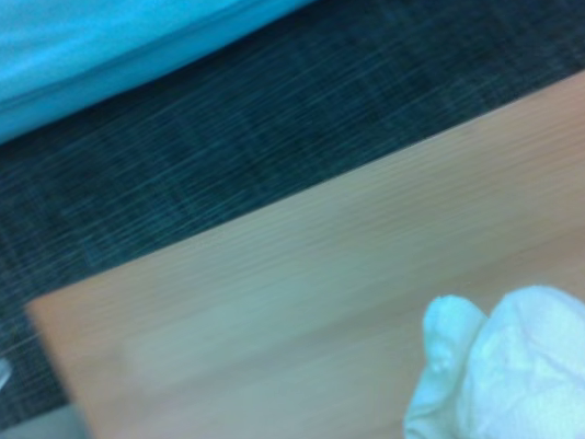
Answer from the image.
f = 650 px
### Between point [278, 243] and point [434, 170], how far is it?
A. 1.7 in
B. 0.5 in
C. 0.9 in
D. 3.2 in
D.

### distance camera point [278, 243]
A. 25.7 in
B. 12.3 in
C. 53.7 in
B.

### Depth of point [434, 170] from the viewer?
A. 6.2 in
B. 12.2 in
C. 3.1 in
D. 24.0 in
B.

### Looking at this photo, what's the depth of point [334, 212]?
A. 12.3 in
B. 20.9 in
A.

### What's the distance from my viewpoint to point [568, 107]?
A. 20.4 in
B. 4.2 in
C. 7.1 in
D. 12.0 in
D.

